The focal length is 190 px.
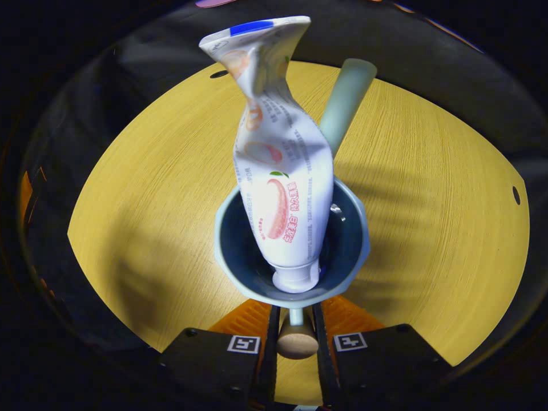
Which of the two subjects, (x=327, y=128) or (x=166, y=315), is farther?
(x=166, y=315)

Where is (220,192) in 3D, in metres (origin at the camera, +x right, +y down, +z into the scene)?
(-0.071, -0.019, 0.234)

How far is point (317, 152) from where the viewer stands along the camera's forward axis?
69 millimetres

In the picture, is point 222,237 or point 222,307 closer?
point 222,237

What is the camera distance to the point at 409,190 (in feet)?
0.660

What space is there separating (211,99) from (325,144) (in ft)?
1.287

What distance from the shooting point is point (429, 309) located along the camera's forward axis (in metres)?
0.136

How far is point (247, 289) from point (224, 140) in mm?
259

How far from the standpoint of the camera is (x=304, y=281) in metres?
0.091

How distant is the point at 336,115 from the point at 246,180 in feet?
0.170

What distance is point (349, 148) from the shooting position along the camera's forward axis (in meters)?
0.235

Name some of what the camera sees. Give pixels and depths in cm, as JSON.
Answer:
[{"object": "white crumpled toothpaste tube", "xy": [282, 189], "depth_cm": 7.5}, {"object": "pale green toothbrush handle", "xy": [345, 103], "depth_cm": 6.2}, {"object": "yellow wooden desk", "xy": [442, 228], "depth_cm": 17.3}]

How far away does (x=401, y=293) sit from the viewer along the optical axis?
0.512 feet

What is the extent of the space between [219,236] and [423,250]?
23.7cm

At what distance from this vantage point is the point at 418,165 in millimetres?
212

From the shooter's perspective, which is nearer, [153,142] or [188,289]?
[188,289]

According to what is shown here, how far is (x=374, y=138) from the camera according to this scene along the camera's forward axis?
238 millimetres

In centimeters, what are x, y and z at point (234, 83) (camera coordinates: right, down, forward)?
(-10.8, -33.5, 34.4)
